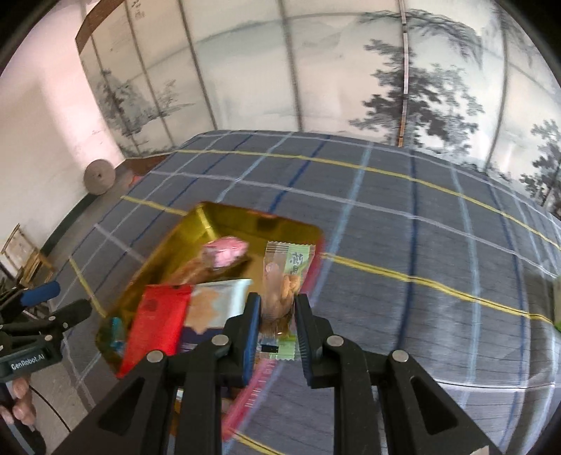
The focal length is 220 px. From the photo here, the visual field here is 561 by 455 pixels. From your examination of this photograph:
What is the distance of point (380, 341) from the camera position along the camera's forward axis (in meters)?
0.17

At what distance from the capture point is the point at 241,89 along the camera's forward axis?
87.7 cm

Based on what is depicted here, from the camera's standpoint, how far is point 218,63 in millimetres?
774

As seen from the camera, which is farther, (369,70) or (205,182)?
(369,70)

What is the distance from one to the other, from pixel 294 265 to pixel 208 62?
1.19 meters

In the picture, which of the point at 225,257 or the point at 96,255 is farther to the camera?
the point at 96,255

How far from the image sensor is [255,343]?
0.275 feet

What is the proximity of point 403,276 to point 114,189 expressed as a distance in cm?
288.4

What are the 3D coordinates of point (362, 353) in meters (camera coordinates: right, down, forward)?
(0.031, 0.041, 0.066)

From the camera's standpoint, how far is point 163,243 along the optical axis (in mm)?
238

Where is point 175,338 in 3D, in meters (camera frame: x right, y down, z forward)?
(-0.089, 0.085, 0.162)

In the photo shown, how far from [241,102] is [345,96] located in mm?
528

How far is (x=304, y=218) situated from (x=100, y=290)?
0.35 m

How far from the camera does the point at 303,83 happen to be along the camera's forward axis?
30.37 inches

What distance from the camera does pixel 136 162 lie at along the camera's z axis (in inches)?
66.71

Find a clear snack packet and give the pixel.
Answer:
(285, 280)

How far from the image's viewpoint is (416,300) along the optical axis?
0.19m

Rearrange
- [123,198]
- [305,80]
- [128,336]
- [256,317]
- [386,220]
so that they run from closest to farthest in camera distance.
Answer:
[256,317] < [128,336] < [386,220] < [123,198] < [305,80]
